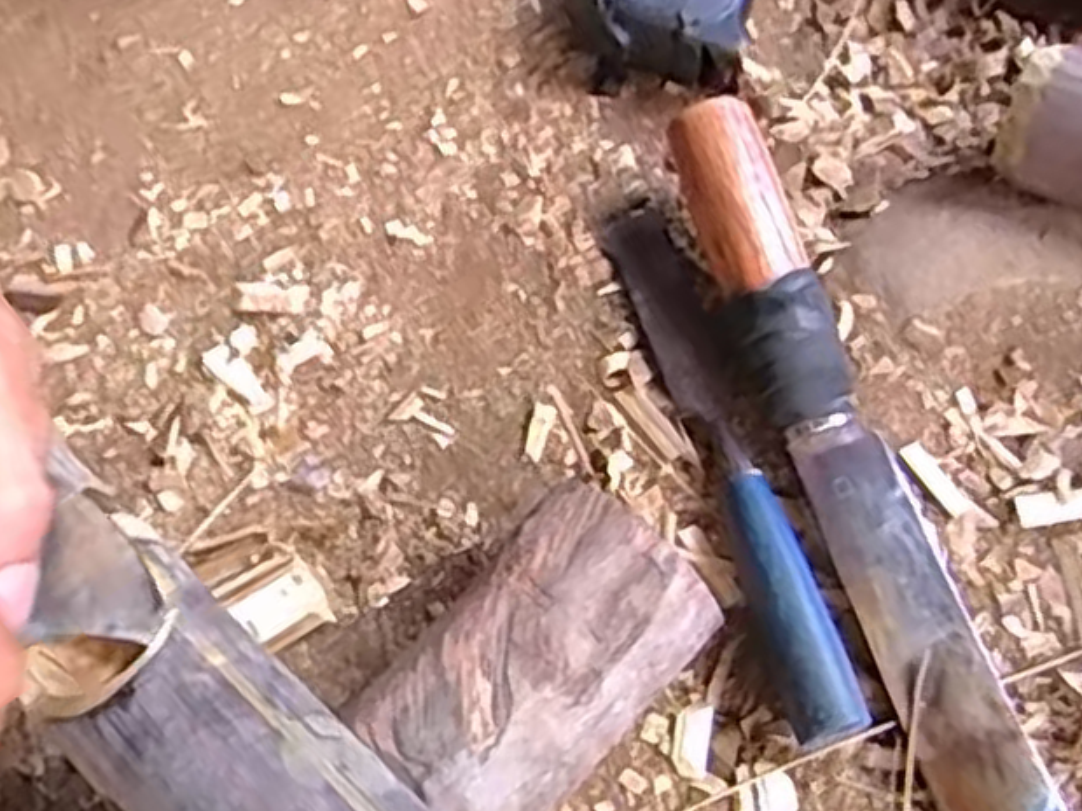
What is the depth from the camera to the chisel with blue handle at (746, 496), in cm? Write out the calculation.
Edges: (624, 208), (839, 742)
True span across the view ≈ 21.6 cm
Apparent span = √((839 − 624)² + (742 − 208)²) = 576 px
Focal length ≈ 1130 px
Distance from the camera = focal length × true span / apparent span = 1130 × 21.6 / 576 = 42.4 cm
